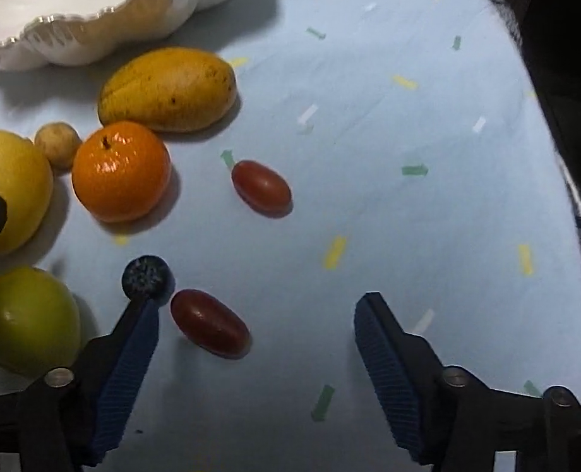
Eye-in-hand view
What's the z-distance of the blueberry at <146, 278> from the camera?
=> 5.9 in
What's the z-distance of pixel <299, 53> from the camera?
=> 8.5 in
What's the z-distance of the cloth at <408, 155> from the camera?
=> 7.3 in
What's the z-distance of pixel <232, 346> from the camera?
=> 5.6 in
What's the z-distance of the green-yellow fruit at <26, 319> from the camera?
=> 4.6 in
What's the z-distance of the mango at <168, 88> from the camera?
=> 6.6 in
Does pixel <299, 69> lie farther from the camera than pixel <551, 320>? Return a boolean.
=> True
From this vantage point, how far off is the big lemon at <7, 168>?
=> 5.3 in
